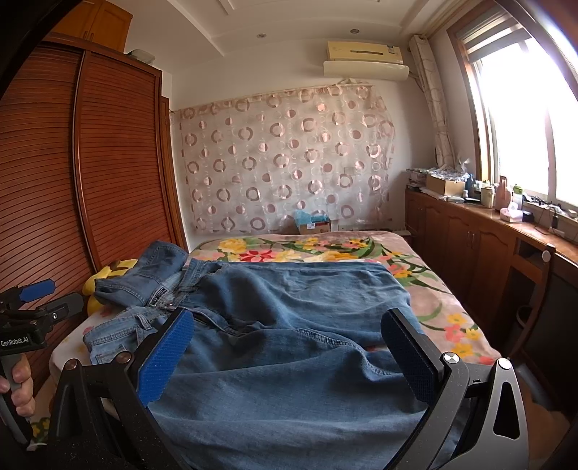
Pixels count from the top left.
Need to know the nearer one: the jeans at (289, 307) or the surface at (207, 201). jeans at (289, 307)
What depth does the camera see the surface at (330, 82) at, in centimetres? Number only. 160.1
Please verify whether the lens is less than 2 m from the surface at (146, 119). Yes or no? yes
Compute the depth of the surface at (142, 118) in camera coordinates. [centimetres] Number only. 104.8
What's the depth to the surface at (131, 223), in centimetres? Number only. 106.1
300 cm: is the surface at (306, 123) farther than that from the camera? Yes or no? no
